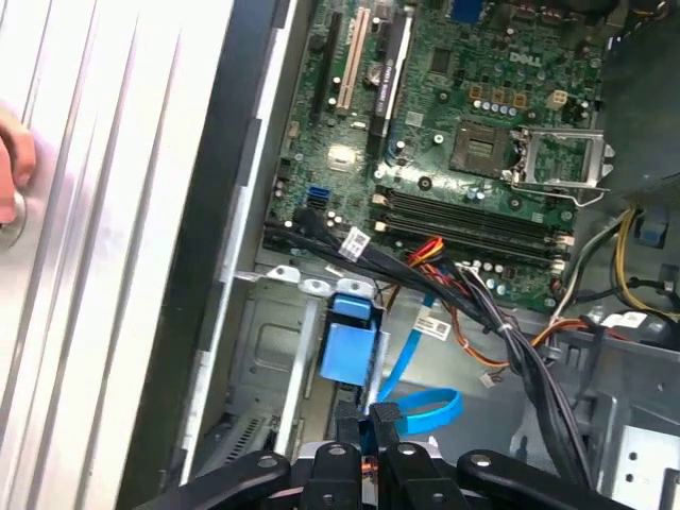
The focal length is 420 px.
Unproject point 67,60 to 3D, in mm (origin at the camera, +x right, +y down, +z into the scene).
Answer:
(-239, -177, 369)

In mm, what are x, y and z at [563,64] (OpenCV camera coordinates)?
(189, -163, 349)

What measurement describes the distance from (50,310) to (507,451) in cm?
40.6

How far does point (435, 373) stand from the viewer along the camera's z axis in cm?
35.2

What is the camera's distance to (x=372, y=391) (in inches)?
8.19

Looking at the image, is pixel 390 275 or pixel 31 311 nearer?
pixel 390 275

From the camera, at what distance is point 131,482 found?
0.180 m

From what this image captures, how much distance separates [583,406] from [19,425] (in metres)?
0.444

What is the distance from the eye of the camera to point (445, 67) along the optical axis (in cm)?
34.9

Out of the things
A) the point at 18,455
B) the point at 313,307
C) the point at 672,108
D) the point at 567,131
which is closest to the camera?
the point at 313,307

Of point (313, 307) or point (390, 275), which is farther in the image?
point (390, 275)

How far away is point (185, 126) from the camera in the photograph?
367 mm

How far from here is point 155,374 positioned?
0.182 meters

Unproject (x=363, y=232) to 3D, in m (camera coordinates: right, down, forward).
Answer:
(0.021, -0.022, 0.342)

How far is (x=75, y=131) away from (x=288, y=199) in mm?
201

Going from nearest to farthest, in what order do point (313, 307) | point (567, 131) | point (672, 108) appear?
1. point (313, 307)
2. point (672, 108)
3. point (567, 131)

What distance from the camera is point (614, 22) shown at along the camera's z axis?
0.328 metres

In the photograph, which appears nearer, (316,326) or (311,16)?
(316,326)

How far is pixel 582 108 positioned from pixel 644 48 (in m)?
0.054

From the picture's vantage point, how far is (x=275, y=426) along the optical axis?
0.328 metres

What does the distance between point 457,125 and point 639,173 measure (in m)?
0.134

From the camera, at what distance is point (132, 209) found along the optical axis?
0.363 metres

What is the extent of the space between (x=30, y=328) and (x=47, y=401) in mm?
64
